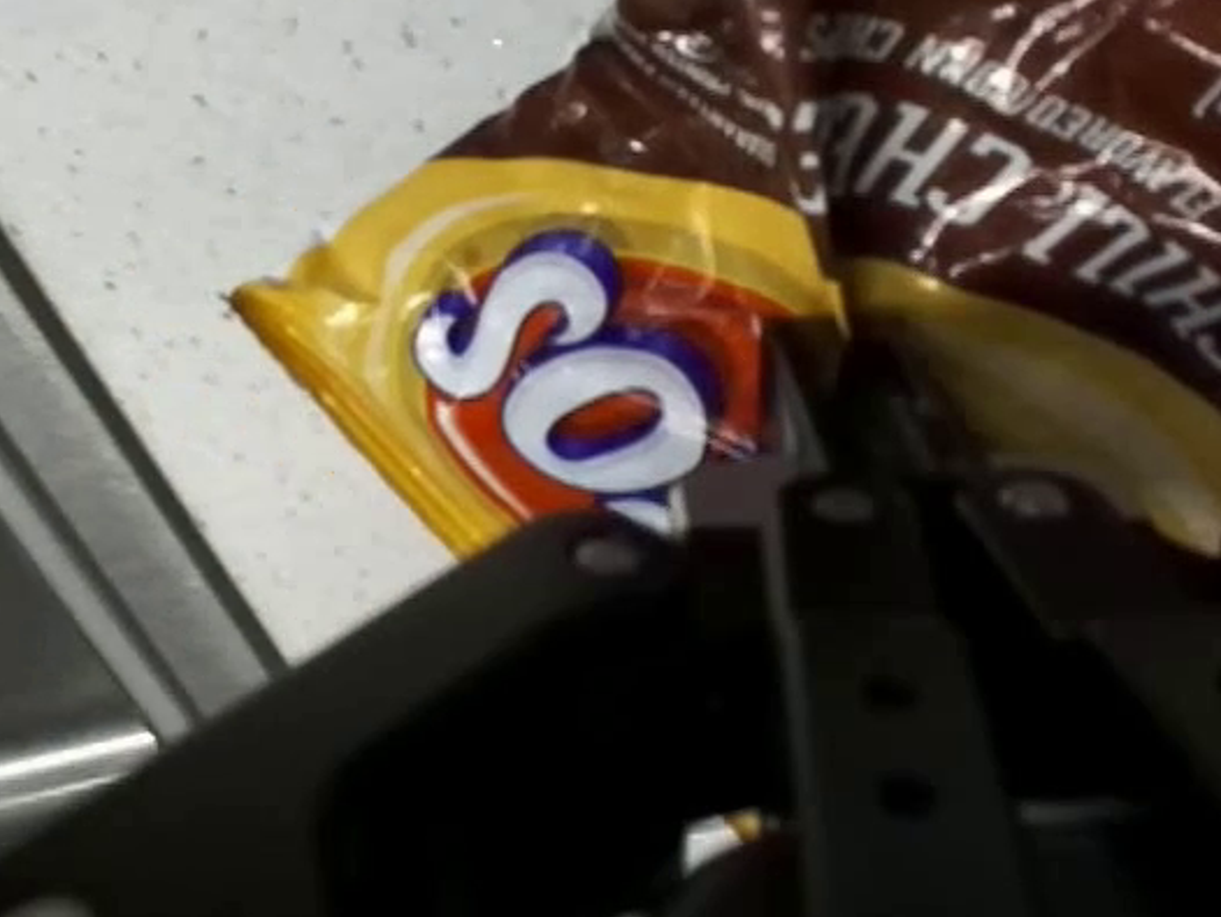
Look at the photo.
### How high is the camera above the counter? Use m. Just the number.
0.312

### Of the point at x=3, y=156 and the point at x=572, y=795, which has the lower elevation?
point at x=3, y=156

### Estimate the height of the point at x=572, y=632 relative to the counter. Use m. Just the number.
0.231

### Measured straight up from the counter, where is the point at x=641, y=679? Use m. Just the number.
0.228

